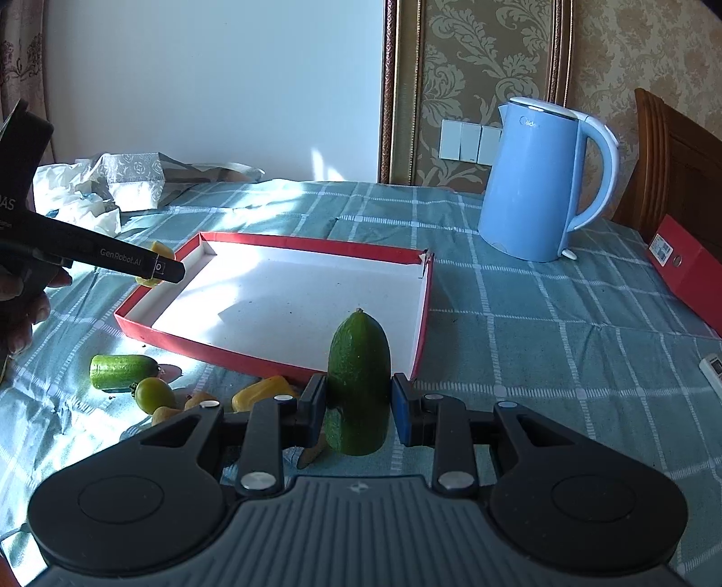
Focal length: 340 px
Query: Estimate depth: the blue kettle at column 537, row 180.
Result: The blue kettle at column 537, row 180 lies at roughly 40.1 centimetres from the camera.
Query: Which object, the green cucumber-like fruit at column 359, row 361 or the spot at pixel column 195, row 85, has more distance to the camera?
Result: Given the green cucumber-like fruit at column 359, row 361 and the spot at pixel column 195, row 85, the farther one from the lens is the spot at pixel column 195, row 85.
Query: Estimate how far from the lens the green tomato at column 154, row 395 is.
Result: The depth of the green tomato at column 154, row 395 is 23.3 centimetres.
Query: the depth at the spot at pixel column 343, row 170?
Result: From the lens, the spot at pixel column 343, row 170 is about 80.1 centimetres away.
Query: Let me check the distance from the green tomato at column 154, row 395 to the blue kettle at column 537, row 180.
Result: The straight-line distance between the green tomato at column 154, row 395 and the blue kettle at column 537, row 180 is 51.1 centimetres.
Query: I want the one farther from the camera, the spot at pixel column 381, row 440 or the spot at pixel column 537, row 405.
Result: Of the spot at pixel column 381, row 440 and the spot at pixel column 537, row 405, the one with the larger depth is the spot at pixel column 537, row 405.
